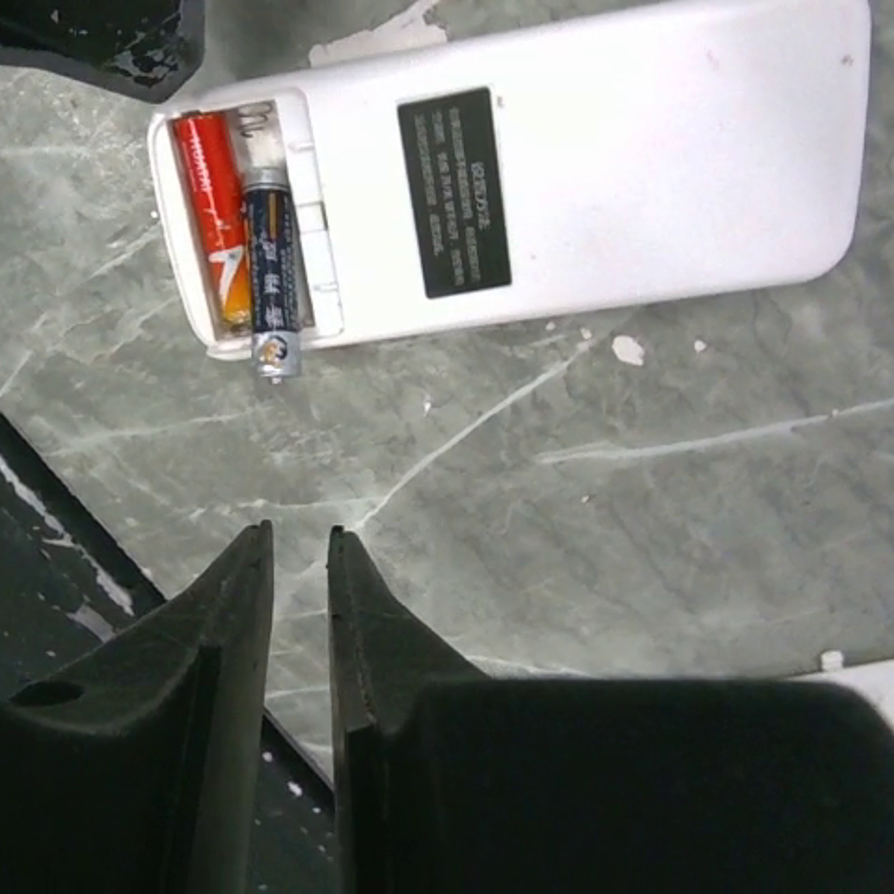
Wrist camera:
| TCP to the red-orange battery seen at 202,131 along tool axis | 6.6 cm |
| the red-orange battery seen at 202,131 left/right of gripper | left |
